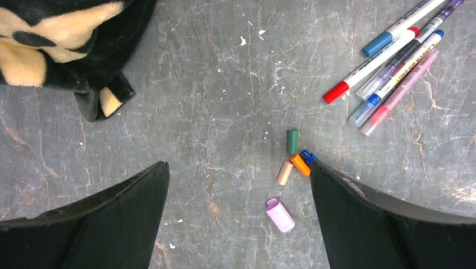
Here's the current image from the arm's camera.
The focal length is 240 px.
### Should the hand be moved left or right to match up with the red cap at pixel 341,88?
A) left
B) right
B

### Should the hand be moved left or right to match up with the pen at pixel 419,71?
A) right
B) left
A

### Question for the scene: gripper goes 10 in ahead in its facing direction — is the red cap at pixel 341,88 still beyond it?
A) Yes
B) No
B

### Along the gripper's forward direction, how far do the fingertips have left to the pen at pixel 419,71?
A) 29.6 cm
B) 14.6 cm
B

